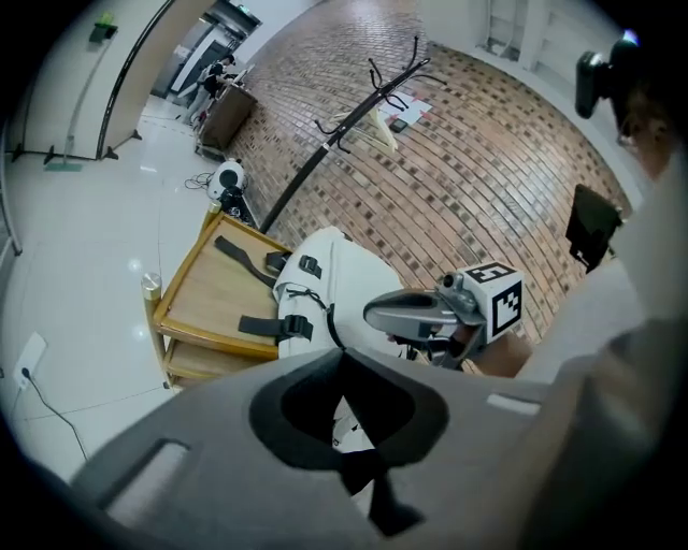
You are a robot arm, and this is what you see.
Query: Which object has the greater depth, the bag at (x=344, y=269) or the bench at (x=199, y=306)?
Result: It's the bag.
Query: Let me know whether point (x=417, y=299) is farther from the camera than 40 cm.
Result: No
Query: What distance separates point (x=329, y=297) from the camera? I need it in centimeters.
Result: Point (x=329, y=297) sits about 29.2 cm away.
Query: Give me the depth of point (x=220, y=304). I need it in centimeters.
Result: Looks like 21.0 cm.
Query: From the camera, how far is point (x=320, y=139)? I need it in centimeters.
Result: 103.2 cm from the camera.
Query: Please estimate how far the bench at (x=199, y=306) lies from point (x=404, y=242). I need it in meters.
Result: It's about 0.859 m.
